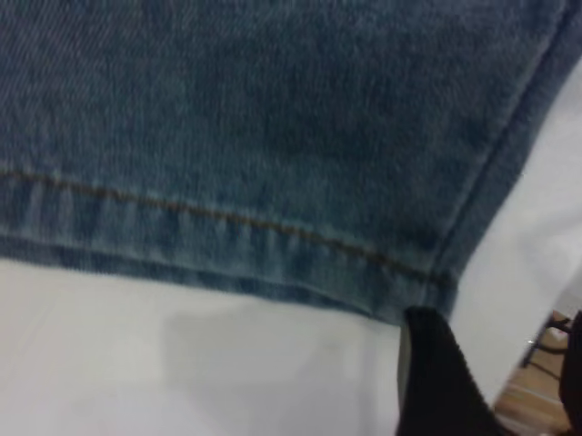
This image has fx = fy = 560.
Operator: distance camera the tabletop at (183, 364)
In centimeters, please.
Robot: 15.7 cm
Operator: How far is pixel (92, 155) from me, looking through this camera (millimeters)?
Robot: 138 mm
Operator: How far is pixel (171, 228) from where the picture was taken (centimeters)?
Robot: 14.2 cm
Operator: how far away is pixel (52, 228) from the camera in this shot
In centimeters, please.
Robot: 14.0 cm
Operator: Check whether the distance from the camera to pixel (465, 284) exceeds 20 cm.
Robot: no
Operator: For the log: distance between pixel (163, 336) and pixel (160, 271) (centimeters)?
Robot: 2.1 cm
